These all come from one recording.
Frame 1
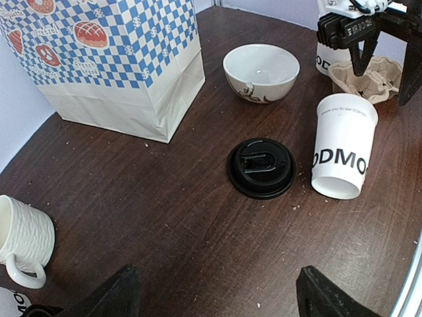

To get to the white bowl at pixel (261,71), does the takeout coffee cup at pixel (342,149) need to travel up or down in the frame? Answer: up
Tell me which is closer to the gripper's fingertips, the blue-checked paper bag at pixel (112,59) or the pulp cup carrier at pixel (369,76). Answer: blue-checked paper bag
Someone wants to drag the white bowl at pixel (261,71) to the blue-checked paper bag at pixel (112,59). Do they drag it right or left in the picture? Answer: left
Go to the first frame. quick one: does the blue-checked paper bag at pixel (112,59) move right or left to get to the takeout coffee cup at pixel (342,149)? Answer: right
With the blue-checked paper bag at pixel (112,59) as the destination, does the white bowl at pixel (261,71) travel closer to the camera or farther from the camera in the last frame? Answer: closer
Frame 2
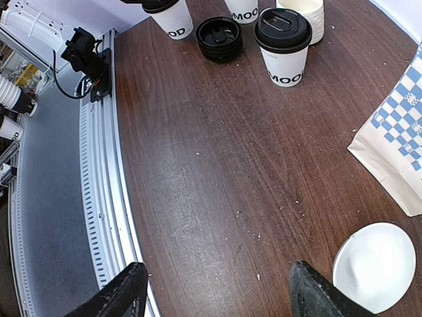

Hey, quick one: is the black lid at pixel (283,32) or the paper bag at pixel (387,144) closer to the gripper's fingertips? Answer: paper bag
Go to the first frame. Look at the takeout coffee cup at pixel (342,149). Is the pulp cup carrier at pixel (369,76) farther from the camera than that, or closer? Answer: farther
